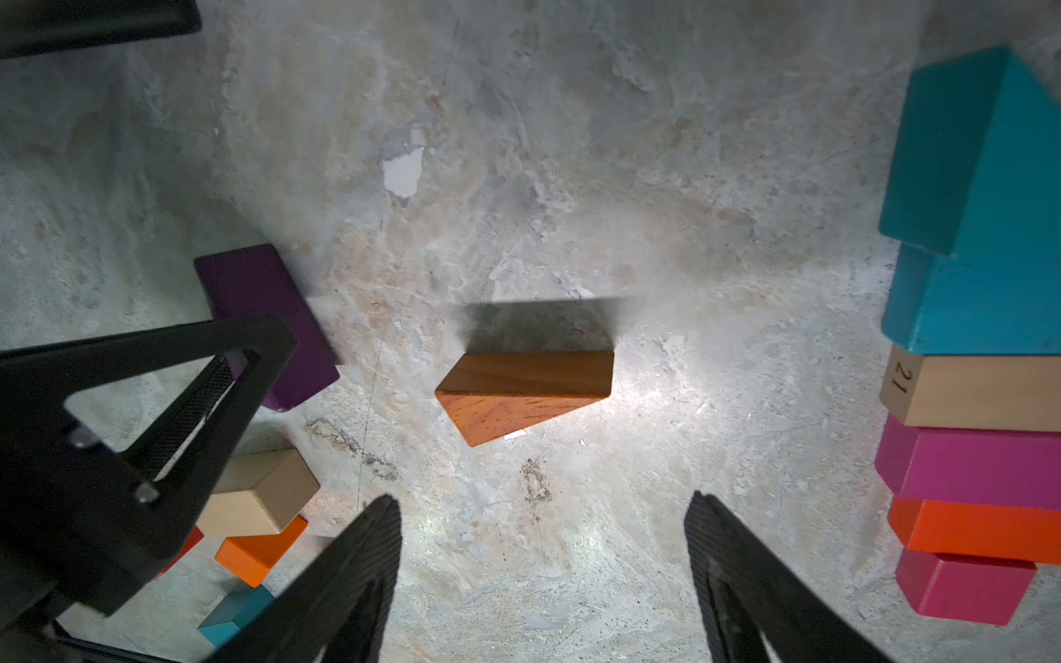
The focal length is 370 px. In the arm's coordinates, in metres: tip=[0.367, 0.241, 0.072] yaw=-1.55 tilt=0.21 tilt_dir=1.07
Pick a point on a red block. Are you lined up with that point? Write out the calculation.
Red block: pixel (963, 588)
Going straight down, the gripper lands at: (570, 399)
Gap right in the picture ≈ 0.146 m
Gap up in the picture ≈ -0.049 m
Picture right, in the arm's axes = (cos(yaw), sin(yaw)) = (cos(-1.55), sin(-1.55)) = (0.021, -1.000)
Picture up, in the arm's axes = (-sin(yaw), cos(yaw)) = (1.000, 0.021)
Move = gap right · picture right + gap up · picture up = 0.146 · (0.021, -1.000) + (-0.049) · (1.000, 0.021) = (-0.046, -0.147) m
Goal = tip + move = (0.367, 0.241) + (-0.046, -0.147) = (0.321, 0.094) m
Distance to move = √((-0.046)² + (-0.147)²) = 0.154 m
Lined up (within 0.02 m)? 0.154 ≥ 0.02, so no
